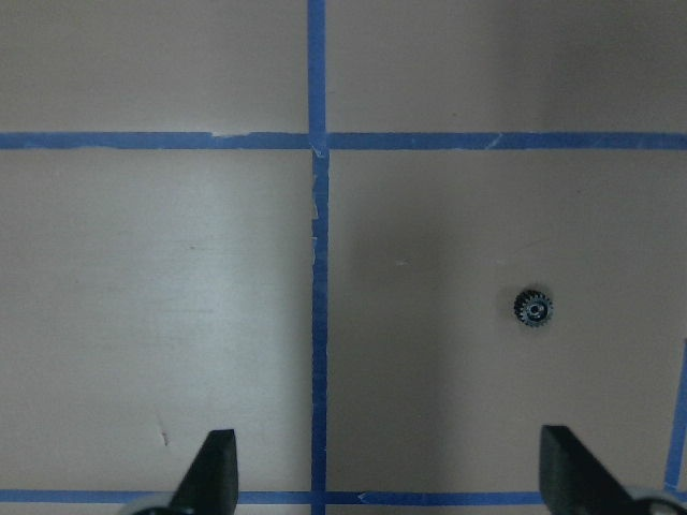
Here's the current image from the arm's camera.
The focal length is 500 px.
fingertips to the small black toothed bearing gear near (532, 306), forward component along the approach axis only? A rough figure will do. It's 15 centimeters.
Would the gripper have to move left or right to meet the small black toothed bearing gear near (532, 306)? Right, judging by the image.
